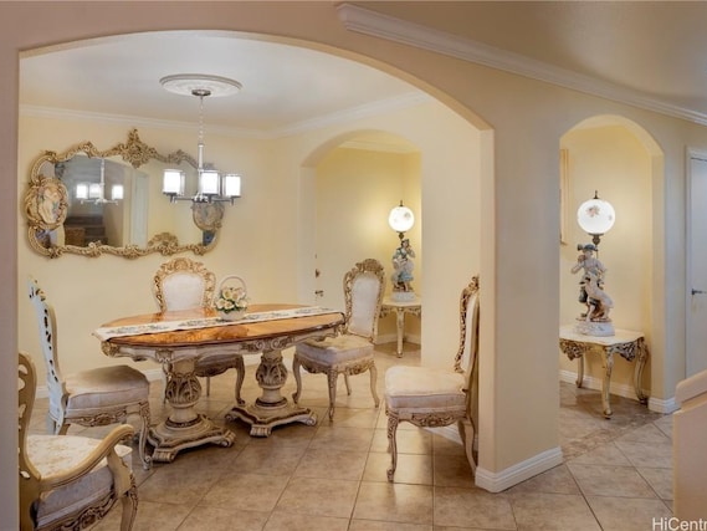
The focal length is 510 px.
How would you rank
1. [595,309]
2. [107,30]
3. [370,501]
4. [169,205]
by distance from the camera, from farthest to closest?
1. [169,205]
2. [595,309]
3. [370,501]
4. [107,30]

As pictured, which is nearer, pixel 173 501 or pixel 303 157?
pixel 173 501

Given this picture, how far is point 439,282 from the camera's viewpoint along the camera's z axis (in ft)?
12.2

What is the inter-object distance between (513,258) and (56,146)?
13.0ft

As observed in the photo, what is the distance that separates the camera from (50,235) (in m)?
4.46

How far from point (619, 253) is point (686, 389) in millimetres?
3605

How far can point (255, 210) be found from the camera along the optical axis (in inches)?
217

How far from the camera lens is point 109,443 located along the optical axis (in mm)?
1922

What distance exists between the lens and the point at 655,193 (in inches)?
161

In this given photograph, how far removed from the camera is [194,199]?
4227mm

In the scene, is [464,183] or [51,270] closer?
[464,183]

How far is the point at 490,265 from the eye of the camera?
111 inches

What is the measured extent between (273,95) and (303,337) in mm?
1893

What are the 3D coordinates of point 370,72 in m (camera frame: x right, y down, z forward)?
(0.12, -1.27, 3.39)

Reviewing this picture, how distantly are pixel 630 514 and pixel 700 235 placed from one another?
2797mm

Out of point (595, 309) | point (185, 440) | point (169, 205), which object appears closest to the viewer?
point (185, 440)

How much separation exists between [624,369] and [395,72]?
3462mm

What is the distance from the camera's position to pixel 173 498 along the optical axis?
278 centimetres

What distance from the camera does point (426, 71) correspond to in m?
2.53

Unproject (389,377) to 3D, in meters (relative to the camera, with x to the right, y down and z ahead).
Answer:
(0.23, 0.70, 3.23)

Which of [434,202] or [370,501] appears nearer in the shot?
[370,501]

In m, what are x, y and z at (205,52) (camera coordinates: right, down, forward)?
(-0.86, -1.24, 3.00)

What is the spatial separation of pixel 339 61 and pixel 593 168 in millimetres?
2740
